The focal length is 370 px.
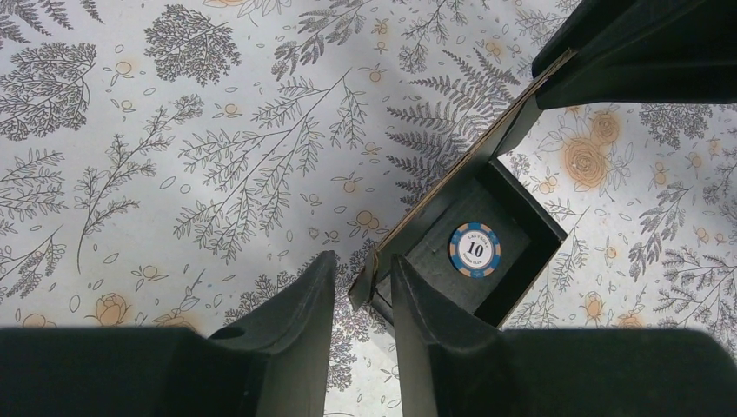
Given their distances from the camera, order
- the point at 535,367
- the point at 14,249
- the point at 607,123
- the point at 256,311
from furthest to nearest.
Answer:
the point at 607,123
the point at 14,249
the point at 256,311
the point at 535,367

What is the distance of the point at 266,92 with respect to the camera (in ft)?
0.855

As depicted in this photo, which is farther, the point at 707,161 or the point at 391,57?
the point at 707,161

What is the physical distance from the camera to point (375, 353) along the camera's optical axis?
248 mm

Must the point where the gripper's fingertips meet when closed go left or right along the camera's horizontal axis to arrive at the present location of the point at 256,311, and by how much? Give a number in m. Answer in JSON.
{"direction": "left", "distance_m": 0.025}

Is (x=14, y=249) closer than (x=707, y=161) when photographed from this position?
Yes

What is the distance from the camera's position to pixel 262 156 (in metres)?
0.253

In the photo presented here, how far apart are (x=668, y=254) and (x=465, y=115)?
212 mm

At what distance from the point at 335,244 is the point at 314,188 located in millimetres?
41

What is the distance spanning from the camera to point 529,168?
0.297 meters

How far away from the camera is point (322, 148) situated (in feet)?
0.862

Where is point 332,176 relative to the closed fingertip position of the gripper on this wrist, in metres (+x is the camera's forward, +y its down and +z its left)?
(0.112, -0.044, 0.024)

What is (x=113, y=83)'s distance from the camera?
9.43 inches

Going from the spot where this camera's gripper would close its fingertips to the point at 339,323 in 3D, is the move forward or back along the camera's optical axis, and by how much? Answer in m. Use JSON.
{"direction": "forward", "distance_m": 0.096}

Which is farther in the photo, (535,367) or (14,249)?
(14,249)

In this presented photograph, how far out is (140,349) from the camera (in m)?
0.032

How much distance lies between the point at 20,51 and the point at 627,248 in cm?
45.6

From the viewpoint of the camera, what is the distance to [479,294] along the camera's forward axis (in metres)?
0.267

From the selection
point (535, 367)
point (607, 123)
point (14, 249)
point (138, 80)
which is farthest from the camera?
point (607, 123)

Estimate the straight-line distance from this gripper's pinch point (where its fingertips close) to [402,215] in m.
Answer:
0.122

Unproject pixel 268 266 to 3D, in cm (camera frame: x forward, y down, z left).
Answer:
(24.2, 3.5, 6.6)

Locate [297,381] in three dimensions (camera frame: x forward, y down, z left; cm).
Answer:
(6.7, 3.0, 1.3)

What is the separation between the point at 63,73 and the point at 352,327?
24.6 centimetres

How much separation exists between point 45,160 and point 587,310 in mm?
387

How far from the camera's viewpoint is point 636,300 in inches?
11.78

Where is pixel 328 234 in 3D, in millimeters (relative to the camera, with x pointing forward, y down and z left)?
(254, 15, 28)

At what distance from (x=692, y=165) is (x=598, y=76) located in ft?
0.853
